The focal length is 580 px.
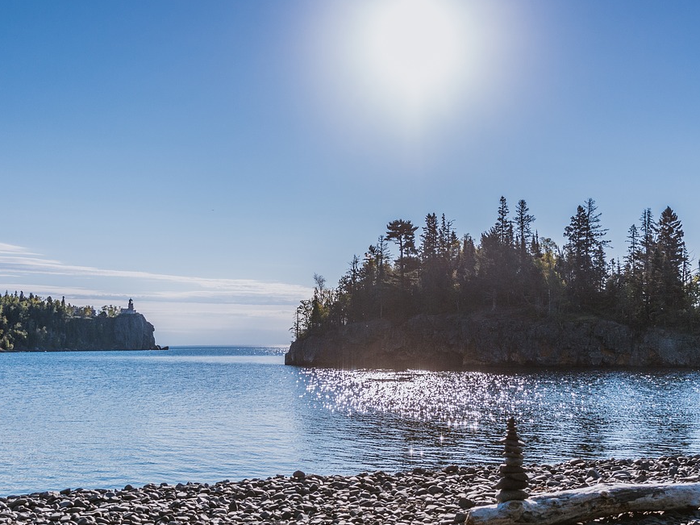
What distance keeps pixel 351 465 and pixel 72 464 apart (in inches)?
431

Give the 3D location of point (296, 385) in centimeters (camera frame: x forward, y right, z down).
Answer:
(6774, -639, 1474)

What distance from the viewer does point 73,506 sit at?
1428 centimetres

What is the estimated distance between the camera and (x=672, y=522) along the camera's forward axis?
12257 millimetres

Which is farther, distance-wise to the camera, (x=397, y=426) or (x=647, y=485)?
(x=397, y=426)

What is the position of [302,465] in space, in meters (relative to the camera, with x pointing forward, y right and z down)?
(22.14, -1.84, 7.92)

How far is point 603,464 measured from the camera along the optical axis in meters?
20.0

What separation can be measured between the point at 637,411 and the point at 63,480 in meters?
37.0

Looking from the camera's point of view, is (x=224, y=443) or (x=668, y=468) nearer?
(x=668, y=468)

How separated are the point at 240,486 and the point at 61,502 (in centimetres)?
472

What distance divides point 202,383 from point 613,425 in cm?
4940

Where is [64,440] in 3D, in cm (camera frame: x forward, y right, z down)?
(2781, -1407, 885)

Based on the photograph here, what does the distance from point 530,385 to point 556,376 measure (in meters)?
16.4

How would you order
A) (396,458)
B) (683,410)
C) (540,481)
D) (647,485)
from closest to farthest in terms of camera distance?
1. (647,485)
2. (540,481)
3. (396,458)
4. (683,410)

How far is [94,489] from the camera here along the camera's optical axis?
1811 cm

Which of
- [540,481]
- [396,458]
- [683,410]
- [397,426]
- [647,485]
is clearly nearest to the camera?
[647,485]

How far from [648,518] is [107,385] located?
66.9m

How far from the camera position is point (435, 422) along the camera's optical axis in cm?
3571

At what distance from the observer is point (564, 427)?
3328cm

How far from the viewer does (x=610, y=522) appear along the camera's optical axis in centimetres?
1225

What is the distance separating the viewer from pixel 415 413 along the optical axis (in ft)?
134

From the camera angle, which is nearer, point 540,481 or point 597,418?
point 540,481

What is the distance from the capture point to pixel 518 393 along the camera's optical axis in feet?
175
